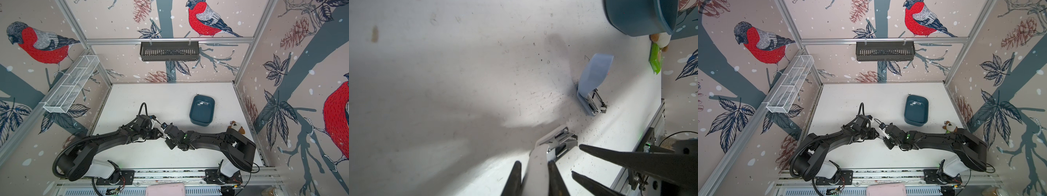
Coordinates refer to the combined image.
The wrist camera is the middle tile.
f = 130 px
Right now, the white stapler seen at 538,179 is 2.4 cm from the gripper tips.
